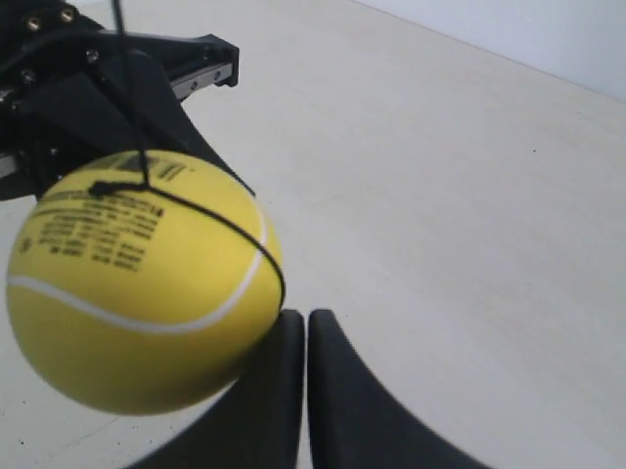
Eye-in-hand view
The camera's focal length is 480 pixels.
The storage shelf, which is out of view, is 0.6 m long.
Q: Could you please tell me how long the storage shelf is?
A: 0.6 m
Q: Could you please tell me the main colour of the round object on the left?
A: Yellow
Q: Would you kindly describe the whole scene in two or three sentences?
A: A yellow ball with dark printed markings and a curved white line is on the left, with a thin black cord-like strand running across it. Black mechanical parts are visible behind it, and dark, blurry finger-like shapes extend up from the bottom edge. The background is a mostly bare, pale surface.
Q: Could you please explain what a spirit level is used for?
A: A spirit level is used to check whether a surface is perfectly horizontal or vertical.
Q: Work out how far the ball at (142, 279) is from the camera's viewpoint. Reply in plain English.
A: About 9.1 cm.
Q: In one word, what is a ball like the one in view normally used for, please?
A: Play
